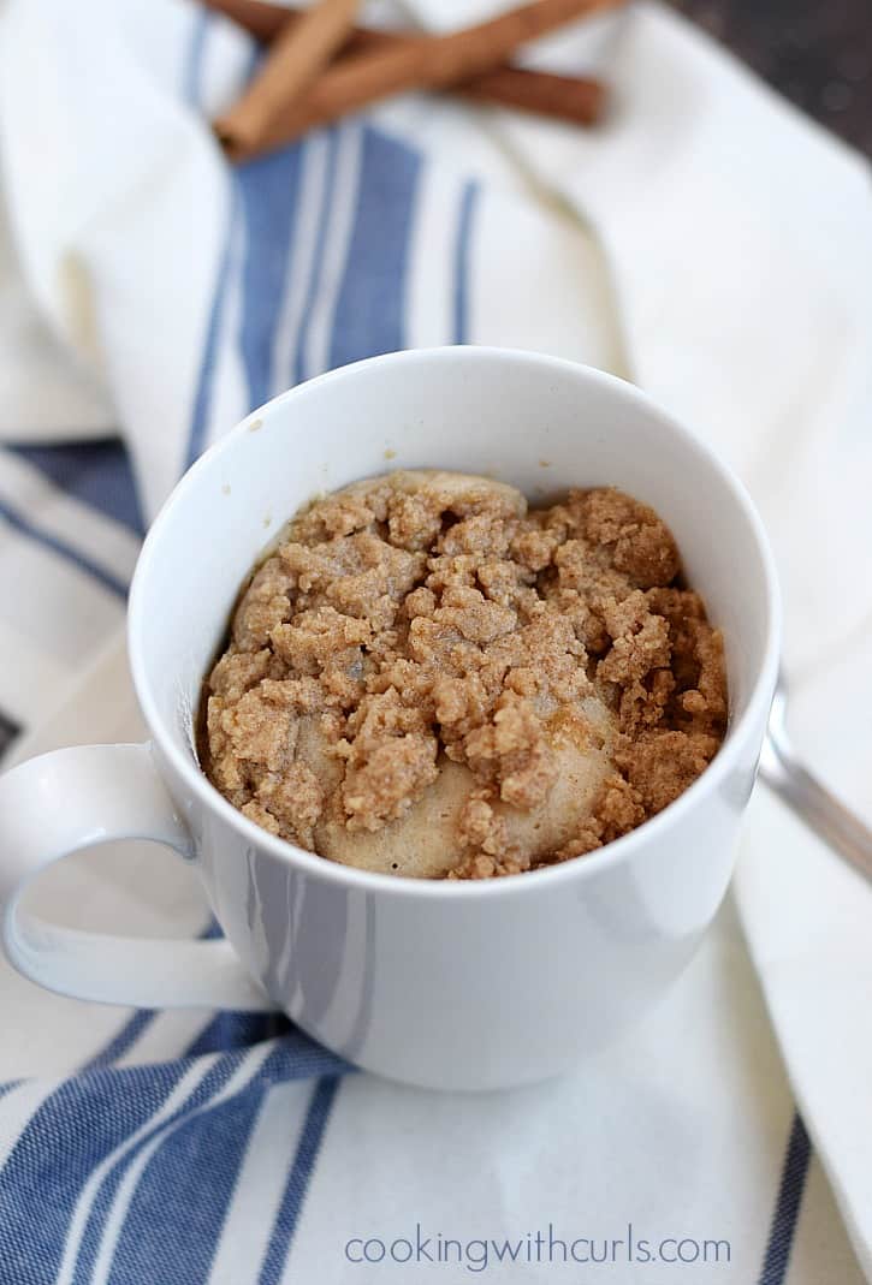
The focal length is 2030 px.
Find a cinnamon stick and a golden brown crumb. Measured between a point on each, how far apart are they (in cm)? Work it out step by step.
Cinnamon stick: at (508, 85), depth ≈ 45.8 cm
Golden brown crumb: at (463, 676), depth ≈ 28.1 cm
Difference in the image plane ≈ 13.1 cm
Depth difference = 45.8 − 28.1 = 17.7 cm
Total distance = √(difference in the image plane² + depth difference²) = √(13.1² + 17.7²) = 22.0 cm
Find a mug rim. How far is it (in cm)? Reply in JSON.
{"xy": [446, 885], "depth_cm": 25.2}
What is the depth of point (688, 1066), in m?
0.319
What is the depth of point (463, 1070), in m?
0.296
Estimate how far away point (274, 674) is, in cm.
28.9
